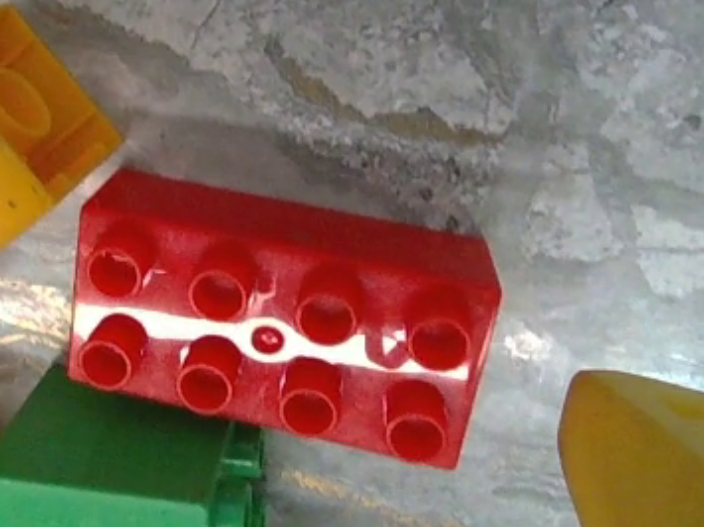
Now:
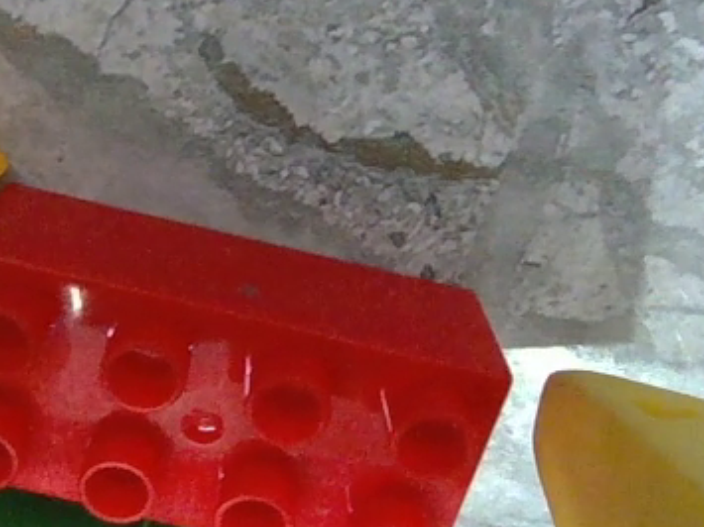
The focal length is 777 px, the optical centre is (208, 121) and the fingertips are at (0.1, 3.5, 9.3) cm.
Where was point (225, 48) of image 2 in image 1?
[284, 47]
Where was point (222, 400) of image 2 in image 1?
[282, 318]
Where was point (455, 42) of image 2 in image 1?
[461, 35]
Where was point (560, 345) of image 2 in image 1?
[566, 282]
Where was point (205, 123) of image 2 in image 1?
[271, 105]
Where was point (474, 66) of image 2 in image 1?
[478, 53]
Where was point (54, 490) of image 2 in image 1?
[158, 392]
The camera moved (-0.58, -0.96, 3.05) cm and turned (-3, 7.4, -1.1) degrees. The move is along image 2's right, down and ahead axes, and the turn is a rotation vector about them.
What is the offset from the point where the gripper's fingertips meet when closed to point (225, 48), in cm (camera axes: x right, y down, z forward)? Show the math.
Same point in image 1: (284, 47)
Lens distortion: small
With the camera's turn undone = (284, 47) rotated by (3, -7.4, 1.1) degrees = (185, 7)
Disparity in y = 7 - 48 = -41 px
Pixels from centre = 7 - 121 = -114 px
Depth = (focal length * move down - pixels from centre * move ahead) / disparity = (777 * (-0.96) - (-114) * 3.05) / (-41) = (-745.92 - (-347.7)) / (-41) = -398.22 / (-41) = 9.7 cm
Right of the camera = (x - centre x) * depth / focal length = (225 - 208) * 9.7 / 777 = 0.2 cm
Down from the camera = (y - centre y) * depth / focal length = (48 - 121) * 9.7 / 777 = -0.9 cm
Offset = (right, down, depth) - fingertips = (0.2, -0.9, 9.7) - (0.1, 3.5, 9.3) = (0.1, -4.4, 0.4) cm
Would closing now pinch that exact spot? no
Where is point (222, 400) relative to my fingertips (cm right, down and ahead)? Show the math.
Same point in image 1: (282, 318)
Lens distortion: small
With the camera's turn undone = (282, 318) rotated by (3, -7.4, 1.1) degrees = (178, 275)
Disparity in y = 275 - 400 = -125 px
Pixels from centre = 275 - 121 = 154 px
Depth = (focal length * move down - pixels from centre * move ahead) / disparity = (777 * (-0.96) - 154 * 3.05) / (-125) = (-745.92 - 469.7) / (-125) = -1215.62 / (-125) = 9.7 cm
Right of the camera = (x - centre x) * depth / focal length = (222 - 208) * 9.7 / 777 = 0.2 cm
Down from the camera = (y - centre y) * depth / focal length = (400 - 121) * 9.7 / 777 = 3.5 cm
Offset = (right, down, depth) - fingertips = (0.2, 3.5, 9.7) - (0.1, 3.5, 9.3) = (0.1, 0.0, 0.4) cm
Would closing now pinch that exact spot? yes
